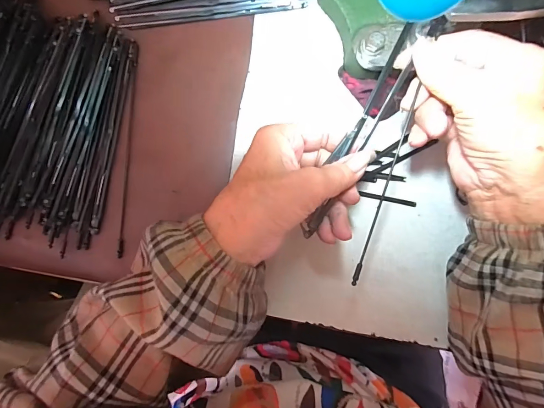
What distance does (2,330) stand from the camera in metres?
0.46

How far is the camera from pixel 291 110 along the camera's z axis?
30.9cm

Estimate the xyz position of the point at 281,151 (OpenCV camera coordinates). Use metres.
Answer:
(0.005, -0.035, 0.223)

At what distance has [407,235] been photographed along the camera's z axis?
29.6cm

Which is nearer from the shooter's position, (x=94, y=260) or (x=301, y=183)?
(x=301, y=183)

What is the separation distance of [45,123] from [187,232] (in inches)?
8.09

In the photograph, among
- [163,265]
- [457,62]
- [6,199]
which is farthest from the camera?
[6,199]

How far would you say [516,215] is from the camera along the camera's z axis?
21.7cm

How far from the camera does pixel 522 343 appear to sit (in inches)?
8.68

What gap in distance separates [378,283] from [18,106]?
0.36m

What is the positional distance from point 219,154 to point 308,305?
0.15 m

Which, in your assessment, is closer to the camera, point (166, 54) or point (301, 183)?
point (301, 183)

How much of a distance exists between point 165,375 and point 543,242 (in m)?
0.25

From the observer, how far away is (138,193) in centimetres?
29.4

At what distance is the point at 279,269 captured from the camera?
0.29 meters

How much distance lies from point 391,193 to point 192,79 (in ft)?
0.69

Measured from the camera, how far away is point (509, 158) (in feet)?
0.68

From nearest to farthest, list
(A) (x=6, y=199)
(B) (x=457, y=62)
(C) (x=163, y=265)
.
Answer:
(C) (x=163, y=265) → (B) (x=457, y=62) → (A) (x=6, y=199)

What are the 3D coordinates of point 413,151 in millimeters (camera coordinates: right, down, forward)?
(120, -45, 301)

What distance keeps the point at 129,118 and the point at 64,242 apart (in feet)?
0.43

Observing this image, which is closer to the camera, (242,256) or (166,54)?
(242,256)

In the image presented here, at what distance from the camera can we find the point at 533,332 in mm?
217

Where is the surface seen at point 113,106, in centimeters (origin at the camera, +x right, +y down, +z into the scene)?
(-15.2, -9.3, 29.9)
